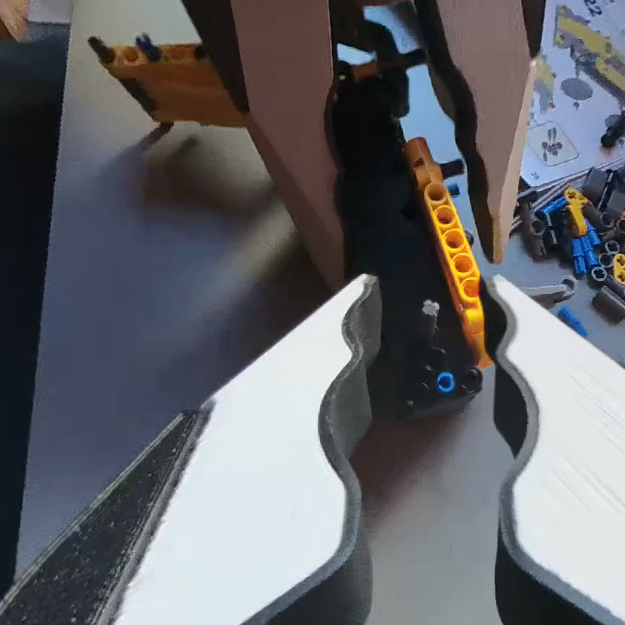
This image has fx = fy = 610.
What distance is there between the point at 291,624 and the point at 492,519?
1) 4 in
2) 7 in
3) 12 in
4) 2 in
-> 2
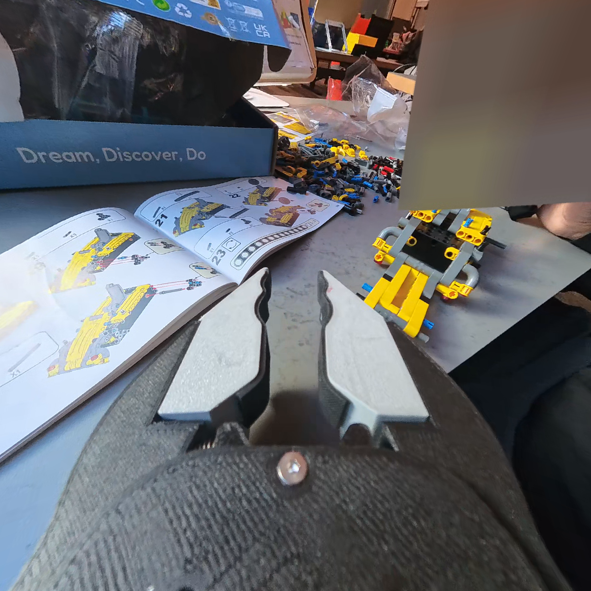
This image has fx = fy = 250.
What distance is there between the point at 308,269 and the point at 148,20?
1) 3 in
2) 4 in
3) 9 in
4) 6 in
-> 3
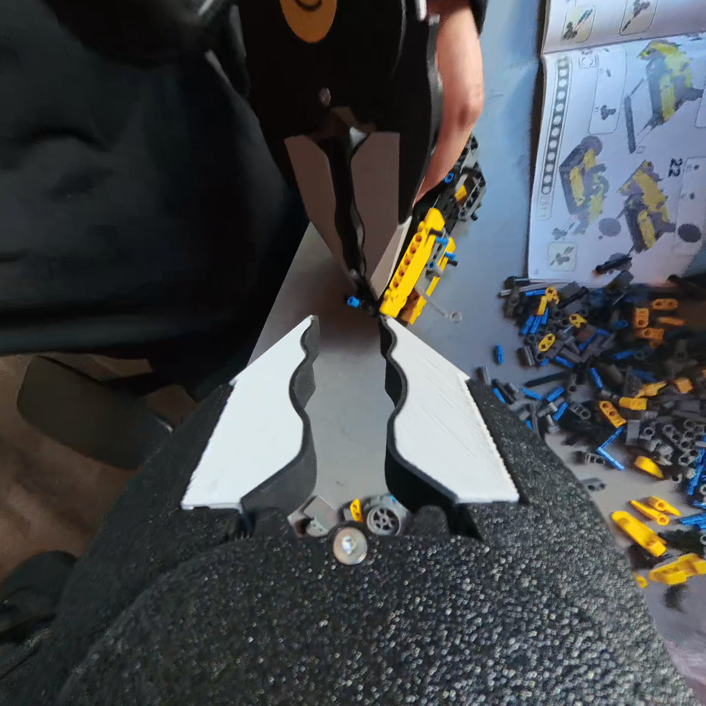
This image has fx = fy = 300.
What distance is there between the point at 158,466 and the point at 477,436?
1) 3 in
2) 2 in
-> 1
